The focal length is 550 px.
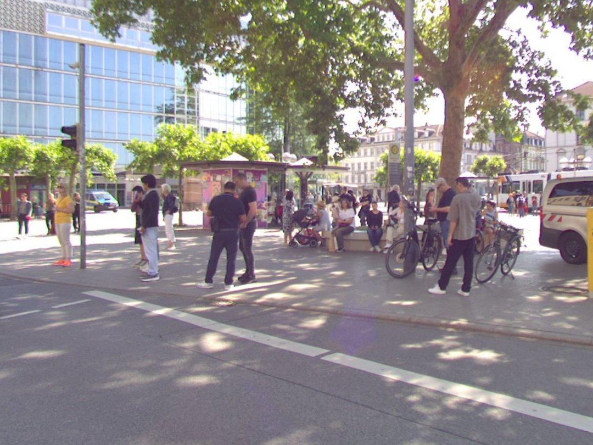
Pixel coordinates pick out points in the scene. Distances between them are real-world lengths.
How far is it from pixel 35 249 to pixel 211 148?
1073cm

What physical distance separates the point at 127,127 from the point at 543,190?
5649 cm

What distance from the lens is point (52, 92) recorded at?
239 feet

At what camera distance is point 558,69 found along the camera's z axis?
1374 centimetres

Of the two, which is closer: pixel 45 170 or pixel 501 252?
pixel 501 252

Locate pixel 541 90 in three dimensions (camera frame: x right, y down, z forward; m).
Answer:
(6.31, -3.29, 13.32)

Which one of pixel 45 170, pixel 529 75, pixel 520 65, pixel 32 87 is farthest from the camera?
pixel 32 87

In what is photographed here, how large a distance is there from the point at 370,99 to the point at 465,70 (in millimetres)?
3137

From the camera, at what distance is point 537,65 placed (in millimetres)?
13251

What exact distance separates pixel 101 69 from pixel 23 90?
9.82m

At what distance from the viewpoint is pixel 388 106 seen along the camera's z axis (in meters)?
16.4

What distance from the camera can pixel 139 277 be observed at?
33.0 feet

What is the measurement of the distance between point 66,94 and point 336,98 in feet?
227

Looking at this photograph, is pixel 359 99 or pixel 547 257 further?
pixel 359 99

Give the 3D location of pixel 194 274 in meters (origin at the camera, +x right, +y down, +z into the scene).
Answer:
(-1.85, 0.92, 10.53)

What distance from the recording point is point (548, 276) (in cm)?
939

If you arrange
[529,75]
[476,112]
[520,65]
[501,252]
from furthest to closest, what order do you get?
1. [476,112]
2. [529,75]
3. [520,65]
4. [501,252]

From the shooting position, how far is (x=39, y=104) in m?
71.7

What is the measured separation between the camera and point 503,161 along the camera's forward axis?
6262 centimetres

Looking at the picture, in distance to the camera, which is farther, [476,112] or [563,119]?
[476,112]

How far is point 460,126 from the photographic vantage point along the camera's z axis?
15426 mm

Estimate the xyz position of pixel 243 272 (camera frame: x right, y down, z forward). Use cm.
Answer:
(-87, 81, 954)

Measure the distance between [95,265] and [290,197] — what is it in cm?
575
